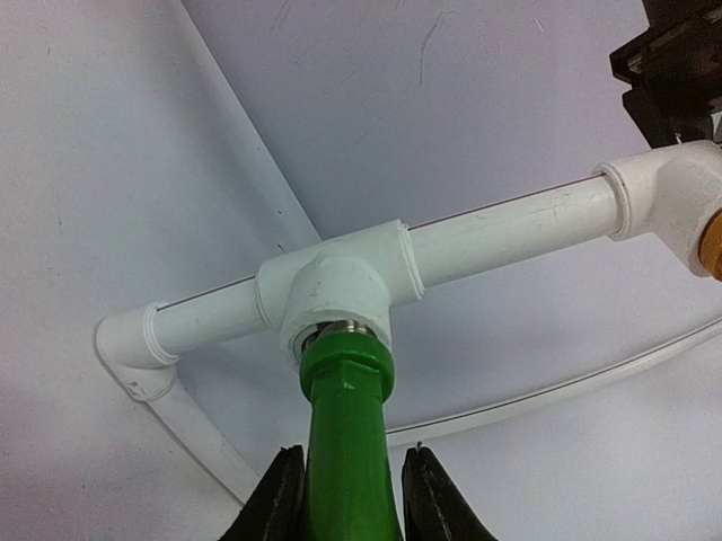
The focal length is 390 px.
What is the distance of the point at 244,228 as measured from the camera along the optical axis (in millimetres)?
426

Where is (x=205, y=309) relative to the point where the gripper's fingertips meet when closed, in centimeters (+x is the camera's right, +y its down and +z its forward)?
(-6.9, -3.4, 7.3)

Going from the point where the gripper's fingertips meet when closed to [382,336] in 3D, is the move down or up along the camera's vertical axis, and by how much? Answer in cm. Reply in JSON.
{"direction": "up", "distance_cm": 3.0}

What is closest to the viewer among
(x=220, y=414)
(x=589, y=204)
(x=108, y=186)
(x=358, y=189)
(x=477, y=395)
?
(x=589, y=204)

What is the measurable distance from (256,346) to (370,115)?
1.253 feet

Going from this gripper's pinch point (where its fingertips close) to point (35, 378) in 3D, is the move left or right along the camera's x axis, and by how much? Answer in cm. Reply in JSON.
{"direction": "left", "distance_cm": 15.3}

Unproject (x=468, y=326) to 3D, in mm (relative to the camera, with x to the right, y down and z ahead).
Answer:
(198, 94, 641)

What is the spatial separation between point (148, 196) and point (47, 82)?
0.117 m

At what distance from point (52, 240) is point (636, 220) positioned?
0.280 m

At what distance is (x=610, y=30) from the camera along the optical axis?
1.457ft

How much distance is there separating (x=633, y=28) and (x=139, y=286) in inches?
29.77

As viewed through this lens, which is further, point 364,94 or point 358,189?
point 358,189

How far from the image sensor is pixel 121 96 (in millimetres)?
245

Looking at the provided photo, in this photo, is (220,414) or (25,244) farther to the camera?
(220,414)

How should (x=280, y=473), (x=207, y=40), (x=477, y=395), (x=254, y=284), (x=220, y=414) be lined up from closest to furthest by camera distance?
1. (x=280, y=473)
2. (x=254, y=284)
3. (x=220, y=414)
4. (x=207, y=40)
5. (x=477, y=395)

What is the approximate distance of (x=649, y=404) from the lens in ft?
1.551

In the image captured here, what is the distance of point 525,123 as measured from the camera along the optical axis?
592mm

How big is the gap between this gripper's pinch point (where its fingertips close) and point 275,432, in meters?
0.300

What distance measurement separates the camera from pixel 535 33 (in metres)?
0.458

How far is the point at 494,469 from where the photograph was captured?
0.502 meters

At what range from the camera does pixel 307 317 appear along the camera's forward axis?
0.119m

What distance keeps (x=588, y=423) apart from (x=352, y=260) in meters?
0.561

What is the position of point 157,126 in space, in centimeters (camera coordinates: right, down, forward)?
(-16.8, -12.4, 29.0)

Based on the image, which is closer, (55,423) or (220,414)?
(55,423)

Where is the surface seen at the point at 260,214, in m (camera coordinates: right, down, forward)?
(-0.119, -0.072, 0.484)

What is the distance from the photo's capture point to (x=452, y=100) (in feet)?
1.807

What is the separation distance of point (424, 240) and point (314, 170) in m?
0.520
